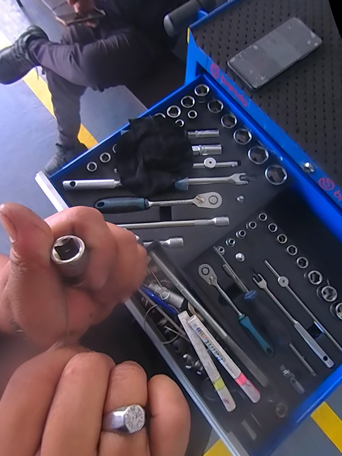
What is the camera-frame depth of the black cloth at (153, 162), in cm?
44.3
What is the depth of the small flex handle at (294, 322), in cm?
39.7
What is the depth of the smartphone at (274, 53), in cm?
39.5
